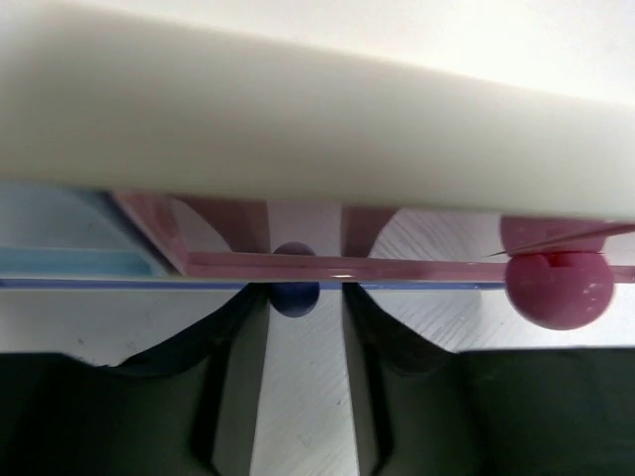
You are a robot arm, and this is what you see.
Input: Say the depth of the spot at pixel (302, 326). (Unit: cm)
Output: 18.0 cm
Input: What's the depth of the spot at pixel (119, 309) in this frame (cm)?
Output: 15.9 cm
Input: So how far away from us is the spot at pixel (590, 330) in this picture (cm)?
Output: 22.9 cm
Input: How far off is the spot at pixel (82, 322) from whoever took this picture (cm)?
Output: 15.5 cm
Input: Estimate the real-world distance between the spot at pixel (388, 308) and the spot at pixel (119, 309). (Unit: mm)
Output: 122 mm
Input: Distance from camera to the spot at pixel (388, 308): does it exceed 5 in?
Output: Yes
